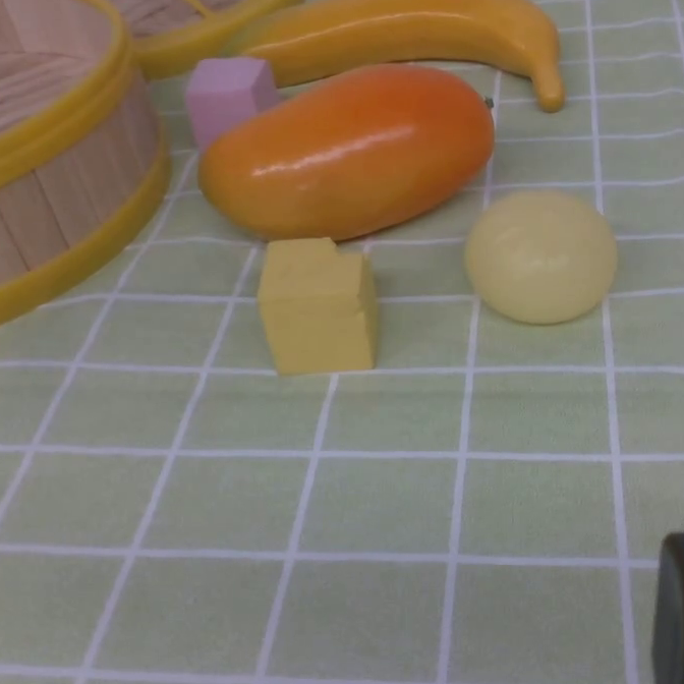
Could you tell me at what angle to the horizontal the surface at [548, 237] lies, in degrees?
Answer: 25 deg
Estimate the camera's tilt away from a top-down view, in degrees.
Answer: 50 deg
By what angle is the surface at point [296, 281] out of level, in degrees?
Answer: 1 deg
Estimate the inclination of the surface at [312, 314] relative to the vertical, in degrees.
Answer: 0 deg
